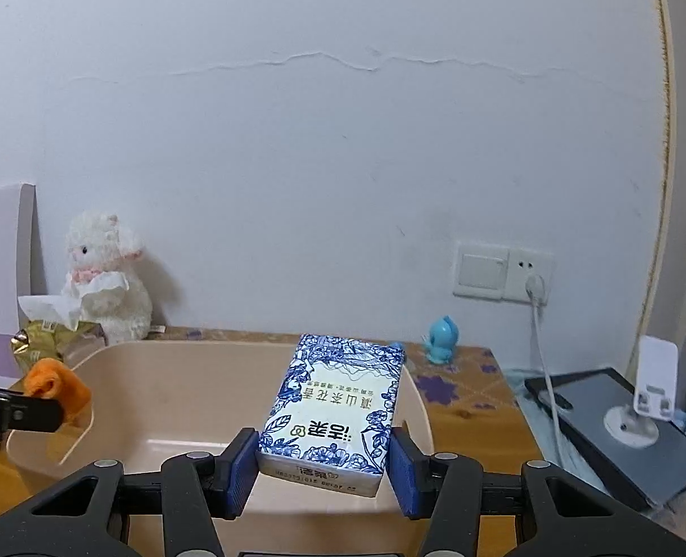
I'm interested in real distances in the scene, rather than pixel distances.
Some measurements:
Euclidean distance the spot at (348, 354) to the spot at (606, 171) = 0.677 metres
range to the spot at (606, 171) = 0.610 metres
farther from camera (the spot at (348, 354) vs the spot at (449, 352)) = the spot at (449, 352)
more distant of the spot at (602, 442) / the spot at (298, 16) = the spot at (298, 16)
